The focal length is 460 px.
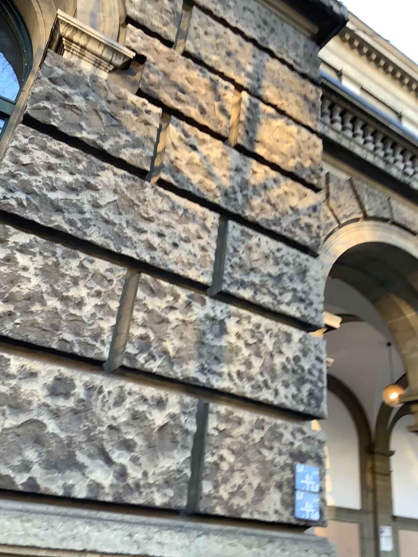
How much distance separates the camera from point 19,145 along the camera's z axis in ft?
6.74

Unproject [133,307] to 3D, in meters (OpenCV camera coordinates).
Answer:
(-0.34, 0.15, 2.09)

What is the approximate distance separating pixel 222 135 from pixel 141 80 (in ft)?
1.85

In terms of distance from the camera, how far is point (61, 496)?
1648 millimetres

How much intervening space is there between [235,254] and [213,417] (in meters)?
0.89

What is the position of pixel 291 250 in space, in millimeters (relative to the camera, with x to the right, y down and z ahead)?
(500, -135, 2771)

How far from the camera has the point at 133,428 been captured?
1858mm

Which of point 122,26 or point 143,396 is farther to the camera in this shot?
point 122,26

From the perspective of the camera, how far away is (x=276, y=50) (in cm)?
352

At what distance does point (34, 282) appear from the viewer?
185 centimetres

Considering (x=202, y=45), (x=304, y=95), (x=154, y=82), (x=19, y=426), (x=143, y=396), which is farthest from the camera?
(x=304, y=95)

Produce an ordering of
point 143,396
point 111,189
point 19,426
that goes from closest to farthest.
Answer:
1. point 19,426
2. point 143,396
3. point 111,189

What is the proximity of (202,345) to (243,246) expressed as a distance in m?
0.68

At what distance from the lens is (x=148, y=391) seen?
197 centimetres

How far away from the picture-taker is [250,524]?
6.55 ft

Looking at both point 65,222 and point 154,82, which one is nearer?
point 65,222

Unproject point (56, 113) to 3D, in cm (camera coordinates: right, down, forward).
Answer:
(-72, -76, 220)

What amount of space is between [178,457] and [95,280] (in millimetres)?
826

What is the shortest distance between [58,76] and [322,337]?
199 cm

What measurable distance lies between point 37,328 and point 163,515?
0.88 metres

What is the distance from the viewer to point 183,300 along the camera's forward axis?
2240mm

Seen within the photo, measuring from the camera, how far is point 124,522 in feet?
5.59

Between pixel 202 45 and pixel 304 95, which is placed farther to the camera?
pixel 304 95
